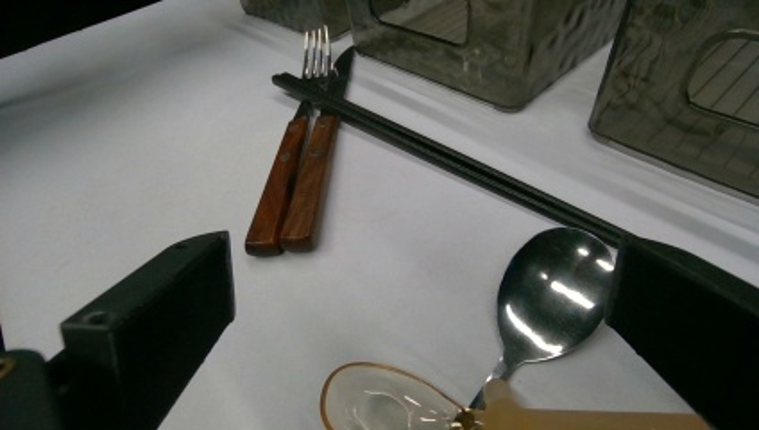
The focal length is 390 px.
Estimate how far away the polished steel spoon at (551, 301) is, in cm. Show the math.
Physical size ≈ 4.8 cm
Edges: (542, 361), (564, 229)
Size in pixels = √((564 − 542)² + (361 − 229)²) = 134 px
Distance from the camera = focal length × physical size / size in pixels = 390 × 4.8 / 134 = 14.0 cm
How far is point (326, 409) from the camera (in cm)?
13.1
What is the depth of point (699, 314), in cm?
6.6
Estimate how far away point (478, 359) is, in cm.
13.6
